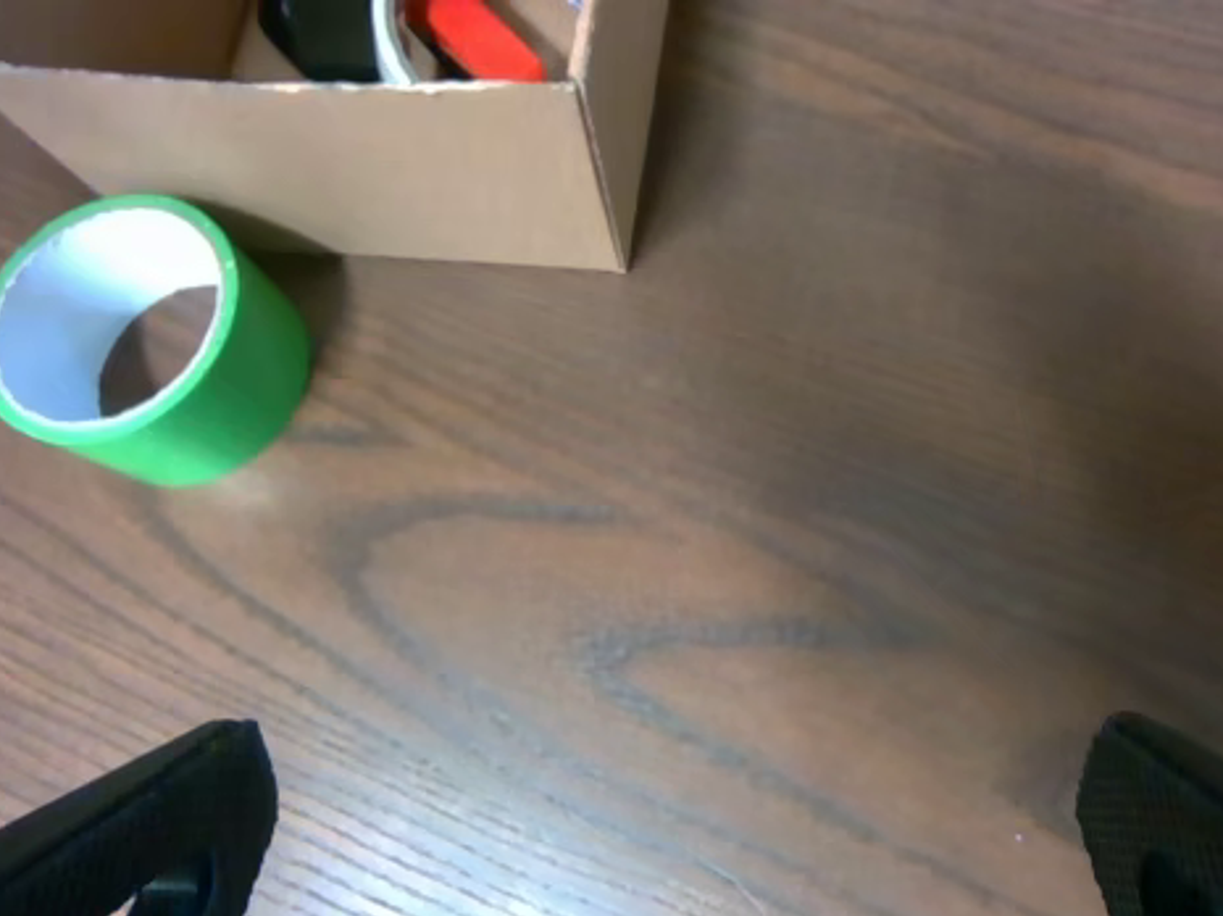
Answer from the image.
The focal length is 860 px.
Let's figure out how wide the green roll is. That'd be about 10 cm.
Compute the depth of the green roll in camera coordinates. About 30 cm.
